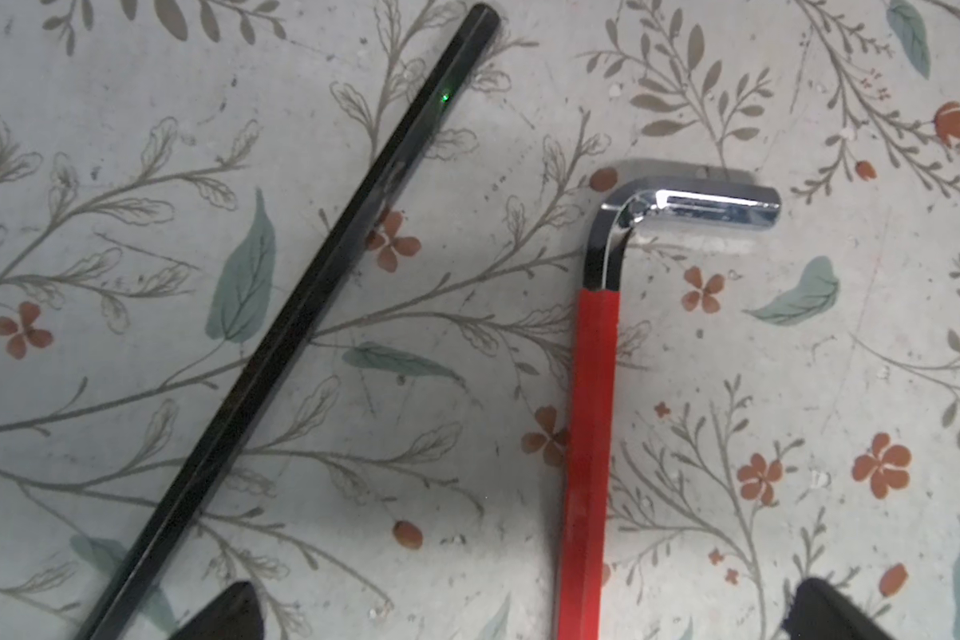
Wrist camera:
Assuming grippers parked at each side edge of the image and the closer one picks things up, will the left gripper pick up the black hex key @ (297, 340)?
yes
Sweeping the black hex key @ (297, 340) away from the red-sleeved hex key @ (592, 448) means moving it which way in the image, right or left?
left
